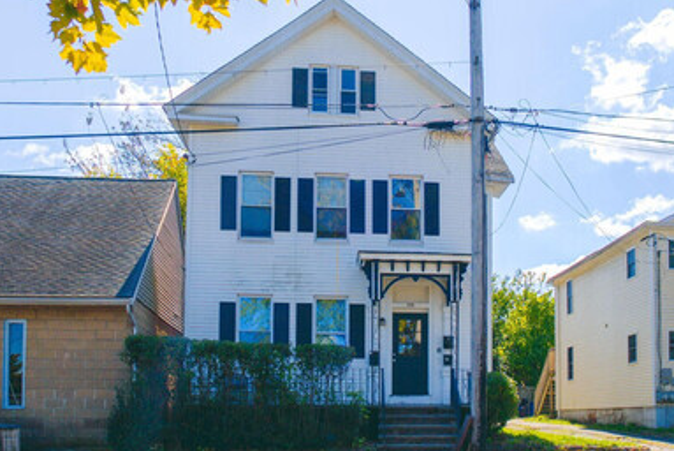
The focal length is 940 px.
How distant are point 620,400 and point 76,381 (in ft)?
56.9

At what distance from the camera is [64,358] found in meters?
18.5

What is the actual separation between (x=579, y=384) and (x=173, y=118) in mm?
18835

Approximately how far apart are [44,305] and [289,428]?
5.56 m

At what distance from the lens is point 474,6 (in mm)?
15642

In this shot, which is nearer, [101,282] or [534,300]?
[101,282]

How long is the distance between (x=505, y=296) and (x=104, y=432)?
44.1m

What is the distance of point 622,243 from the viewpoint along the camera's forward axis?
28.8 metres

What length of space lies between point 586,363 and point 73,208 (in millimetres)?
18476

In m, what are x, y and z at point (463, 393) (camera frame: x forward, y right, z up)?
(21.11, 2.83, -3.76)

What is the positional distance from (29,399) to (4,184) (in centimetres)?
810

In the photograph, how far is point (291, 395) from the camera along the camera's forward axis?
1724 centimetres

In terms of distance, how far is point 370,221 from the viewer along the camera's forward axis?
71.2 feet

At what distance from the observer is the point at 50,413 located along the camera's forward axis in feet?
60.0

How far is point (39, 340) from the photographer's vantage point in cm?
1854

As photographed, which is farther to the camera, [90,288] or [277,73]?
[277,73]

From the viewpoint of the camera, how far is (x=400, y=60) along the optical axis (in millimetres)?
22300

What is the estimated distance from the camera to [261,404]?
672 inches

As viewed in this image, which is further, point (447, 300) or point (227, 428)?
point (447, 300)

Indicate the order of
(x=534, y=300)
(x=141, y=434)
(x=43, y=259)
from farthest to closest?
(x=534, y=300)
(x=43, y=259)
(x=141, y=434)

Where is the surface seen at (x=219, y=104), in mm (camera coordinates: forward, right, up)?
(21620, -2697, 2747)

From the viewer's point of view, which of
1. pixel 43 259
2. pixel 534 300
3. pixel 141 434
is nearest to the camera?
pixel 141 434

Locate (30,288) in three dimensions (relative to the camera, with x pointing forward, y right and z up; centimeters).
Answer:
(1846, -607, -124)
